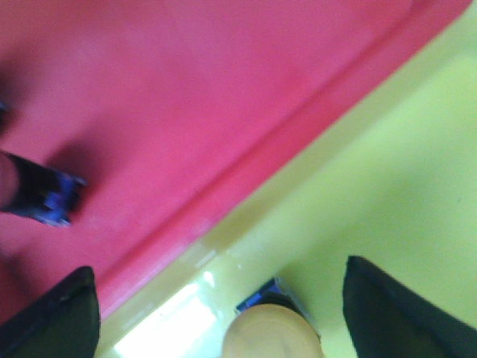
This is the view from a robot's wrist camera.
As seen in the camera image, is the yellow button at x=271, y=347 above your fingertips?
No
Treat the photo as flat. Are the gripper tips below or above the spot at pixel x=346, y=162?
Below
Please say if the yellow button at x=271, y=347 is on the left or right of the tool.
Right
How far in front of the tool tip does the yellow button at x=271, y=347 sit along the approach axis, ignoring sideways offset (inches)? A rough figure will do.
1 in
